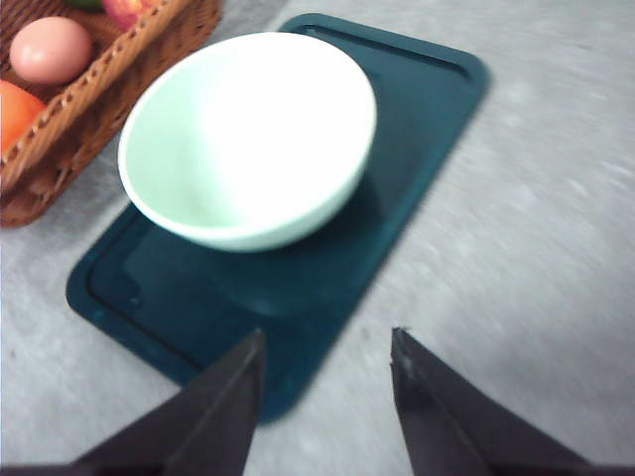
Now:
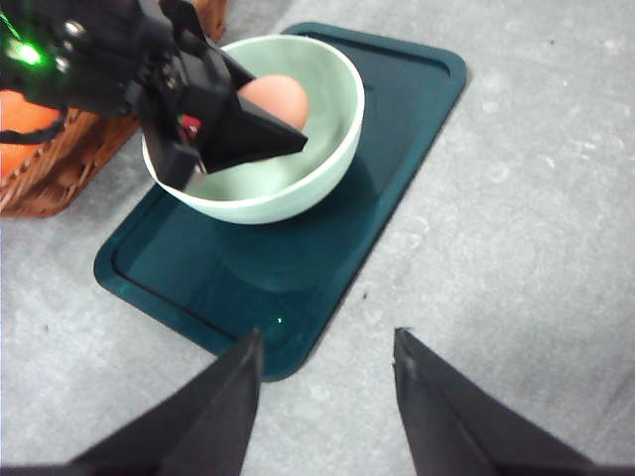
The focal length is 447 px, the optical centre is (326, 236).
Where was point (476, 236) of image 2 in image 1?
[493, 271]
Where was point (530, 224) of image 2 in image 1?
[555, 260]
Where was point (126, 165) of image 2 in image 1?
[106, 170]
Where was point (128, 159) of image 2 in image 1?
[109, 163]
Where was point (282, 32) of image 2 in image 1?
[283, 25]
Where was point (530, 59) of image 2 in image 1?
[559, 66]
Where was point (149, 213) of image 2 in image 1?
[129, 227]
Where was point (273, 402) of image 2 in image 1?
[259, 454]
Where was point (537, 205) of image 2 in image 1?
[563, 238]
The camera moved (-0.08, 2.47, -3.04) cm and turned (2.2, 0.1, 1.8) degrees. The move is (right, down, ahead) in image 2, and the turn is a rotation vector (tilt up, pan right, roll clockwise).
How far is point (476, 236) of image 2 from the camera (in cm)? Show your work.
Same point in image 1: (493, 271)
Lens distortion: small
Without the rotation = (493, 271) rotated by (-2.2, -0.1, -1.8) degrees = (494, 283)
Disparity in y = 283 − 236 = 47 px
Pixels from centre = 283 − 236 = 47 px
Depth = (focal length × move down − pixels from centre × move ahead) ÷ disparity = (447 × 2.47 − 47 × (-3.04)) ÷ 47 = (1104.09 − (-142.88)) ÷ 47 = 1246.97 ÷ 47 = 26.5 cm
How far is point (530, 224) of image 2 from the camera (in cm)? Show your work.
Same point in image 1: (555, 260)
Lens distortion: small
Without the rotation = (555, 260) rotated by (-2.2, -0.1, -1.8) degrees = (555, 270)
Disparity in y = 270 − 224 = 46 px
Pixels from centre = 270 − 236 = 34 px
Depth = (focal length × move down − pixels from centre × move ahead) ÷ disparity = (447 × 2.47 − 34 × (-3.04)) ÷ 46 = (1104.09 − (-103.36)) ÷ 46 = 1207.45 ÷ 46 = 26.2 cm
